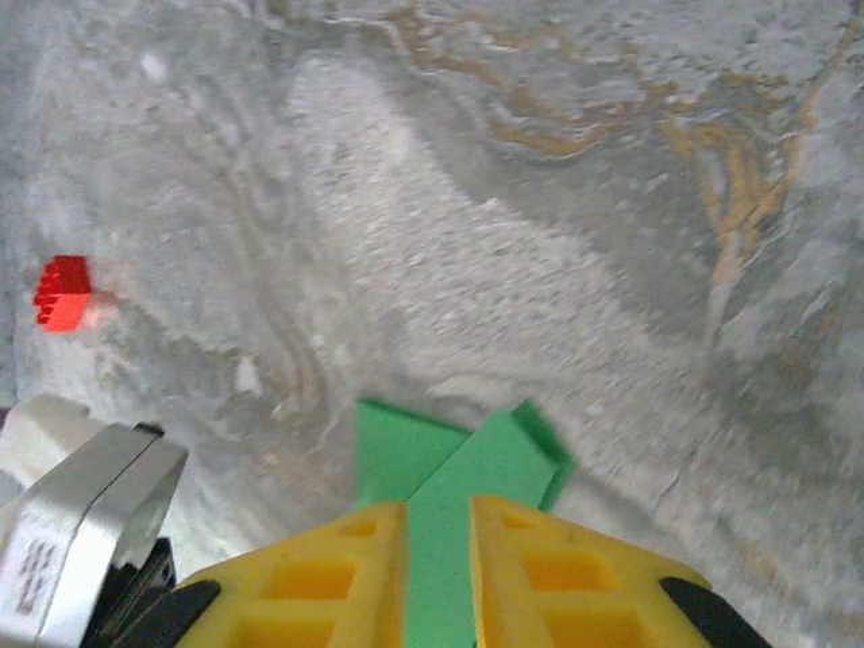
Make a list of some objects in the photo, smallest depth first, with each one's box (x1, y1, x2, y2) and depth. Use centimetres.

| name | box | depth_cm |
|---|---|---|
| green block | [512, 401, 574, 512] | 13.5 |
| green block | [404, 412, 558, 648] | 13.9 |
| green block | [355, 400, 470, 508] | 16.7 |
| red toy brick | [32, 255, 92, 333] | 36.3 |

